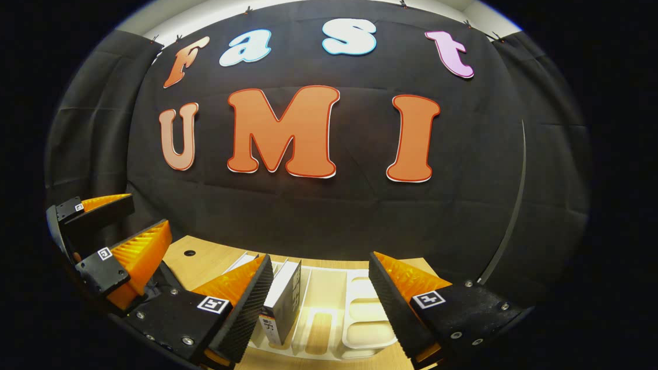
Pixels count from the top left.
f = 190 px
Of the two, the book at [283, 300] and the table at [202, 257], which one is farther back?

The table

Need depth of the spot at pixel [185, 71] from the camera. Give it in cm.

48.4 centimetres

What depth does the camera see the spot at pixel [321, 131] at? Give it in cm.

51.0 centimetres

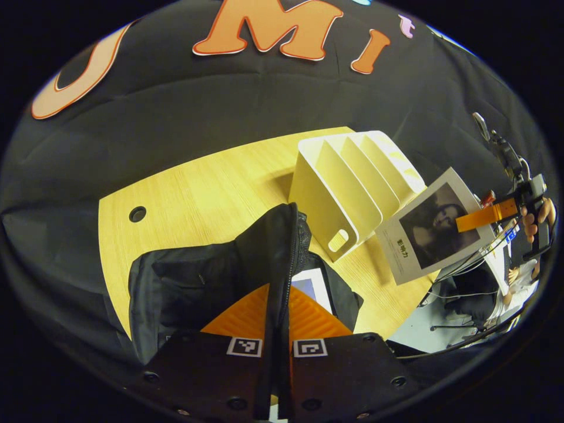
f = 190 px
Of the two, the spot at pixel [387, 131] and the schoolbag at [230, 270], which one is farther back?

The spot at pixel [387, 131]

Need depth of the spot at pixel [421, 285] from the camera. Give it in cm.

39.3 centimetres

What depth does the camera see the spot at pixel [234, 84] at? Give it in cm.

36.5 centimetres

